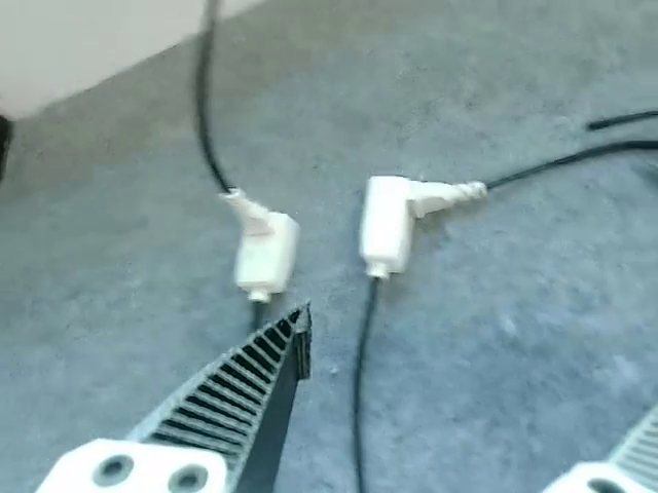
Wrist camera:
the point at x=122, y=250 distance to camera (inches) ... 14.5
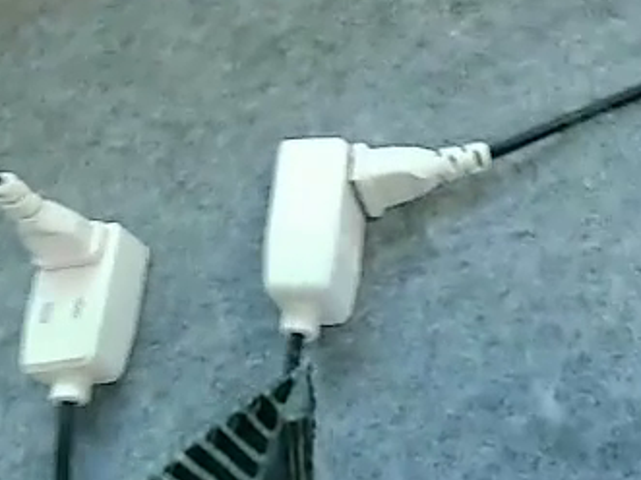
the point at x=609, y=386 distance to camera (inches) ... 7.7
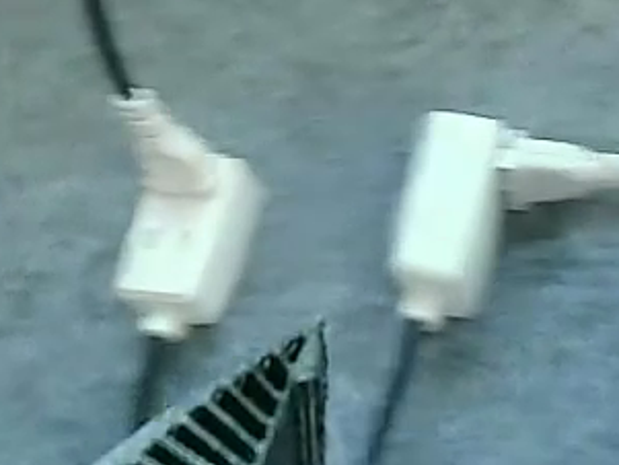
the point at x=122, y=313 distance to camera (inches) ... 11.3
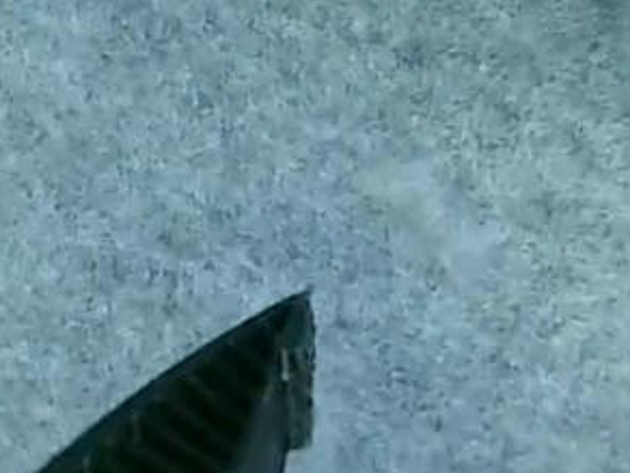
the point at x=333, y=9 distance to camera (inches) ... 6.5
